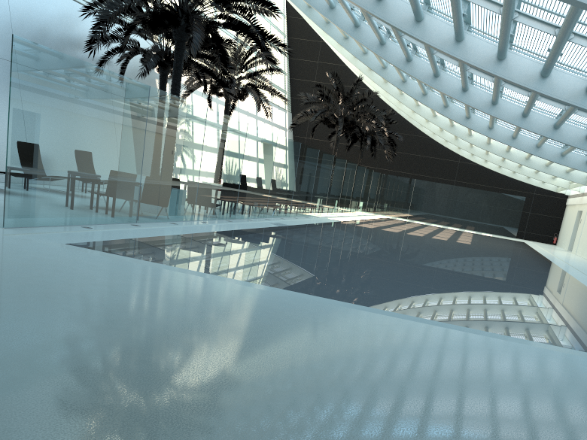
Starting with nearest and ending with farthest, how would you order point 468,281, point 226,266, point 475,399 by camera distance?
point 475,399, point 226,266, point 468,281

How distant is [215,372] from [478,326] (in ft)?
15.7

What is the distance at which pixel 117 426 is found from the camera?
3296 millimetres

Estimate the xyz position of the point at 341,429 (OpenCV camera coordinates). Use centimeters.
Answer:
(28, 123, 375)

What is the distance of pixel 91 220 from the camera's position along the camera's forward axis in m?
12.0

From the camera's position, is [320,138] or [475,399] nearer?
[475,399]

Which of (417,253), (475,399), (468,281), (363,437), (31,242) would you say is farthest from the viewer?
(417,253)

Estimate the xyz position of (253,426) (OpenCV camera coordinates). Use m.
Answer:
(-0.23, 1.16, 3.58)

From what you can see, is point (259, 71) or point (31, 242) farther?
point (259, 71)

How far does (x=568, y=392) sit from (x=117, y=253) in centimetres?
645

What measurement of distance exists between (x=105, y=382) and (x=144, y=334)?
126 cm

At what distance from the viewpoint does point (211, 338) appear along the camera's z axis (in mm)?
5421

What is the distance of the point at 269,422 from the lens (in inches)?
145

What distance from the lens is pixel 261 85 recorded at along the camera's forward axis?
1134 inches

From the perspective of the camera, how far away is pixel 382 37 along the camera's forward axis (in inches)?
808

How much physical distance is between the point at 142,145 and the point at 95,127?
5.54 ft

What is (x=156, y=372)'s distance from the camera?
428 centimetres

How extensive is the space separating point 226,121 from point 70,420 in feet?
47.9

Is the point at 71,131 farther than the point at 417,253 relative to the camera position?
No

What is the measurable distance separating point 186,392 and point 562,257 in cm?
2764

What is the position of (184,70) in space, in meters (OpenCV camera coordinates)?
(-3.59, -4.83, 23.19)

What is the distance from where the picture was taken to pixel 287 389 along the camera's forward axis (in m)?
4.36

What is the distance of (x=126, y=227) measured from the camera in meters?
12.6
